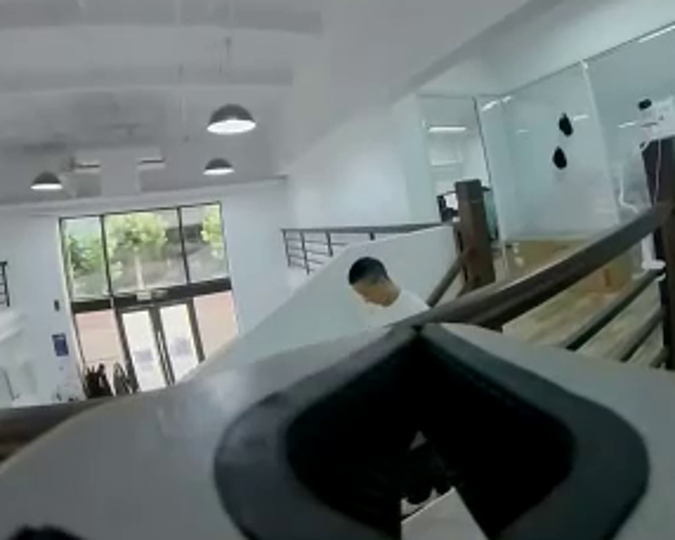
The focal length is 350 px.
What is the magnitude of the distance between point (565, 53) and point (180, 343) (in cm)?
857.9

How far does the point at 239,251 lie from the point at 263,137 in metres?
2.277

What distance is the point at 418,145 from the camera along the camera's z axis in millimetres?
3506

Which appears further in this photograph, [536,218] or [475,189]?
[536,218]

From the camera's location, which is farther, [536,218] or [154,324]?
[154,324]

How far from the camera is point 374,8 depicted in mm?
2760

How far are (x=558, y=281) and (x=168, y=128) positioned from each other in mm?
7096

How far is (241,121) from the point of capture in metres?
3.648

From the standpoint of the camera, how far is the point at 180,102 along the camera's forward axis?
5.523 meters

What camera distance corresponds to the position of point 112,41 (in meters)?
3.659

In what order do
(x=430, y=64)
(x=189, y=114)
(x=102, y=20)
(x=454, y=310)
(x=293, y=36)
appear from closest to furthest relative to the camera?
(x=454, y=310) → (x=430, y=64) → (x=102, y=20) → (x=293, y=36) → (x=189, y=114)

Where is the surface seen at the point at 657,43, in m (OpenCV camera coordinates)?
(2.969, -1.919, 2.001)

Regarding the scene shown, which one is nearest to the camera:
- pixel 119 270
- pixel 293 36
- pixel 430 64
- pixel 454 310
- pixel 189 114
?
pixel 454 310

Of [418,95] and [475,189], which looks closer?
[475,189]

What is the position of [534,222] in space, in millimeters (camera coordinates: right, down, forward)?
(2491, -494, 4104)

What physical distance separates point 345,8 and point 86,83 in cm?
392.7

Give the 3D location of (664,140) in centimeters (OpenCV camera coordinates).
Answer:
(142.3, -47.2, 108.5)

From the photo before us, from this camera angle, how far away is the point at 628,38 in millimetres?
2228

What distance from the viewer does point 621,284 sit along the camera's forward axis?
2844 millimetres

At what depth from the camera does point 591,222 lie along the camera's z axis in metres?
3.383

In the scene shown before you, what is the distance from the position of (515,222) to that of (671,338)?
3.295 m

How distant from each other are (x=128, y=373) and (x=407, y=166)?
7.456 meters

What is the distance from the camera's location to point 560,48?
2615 mm
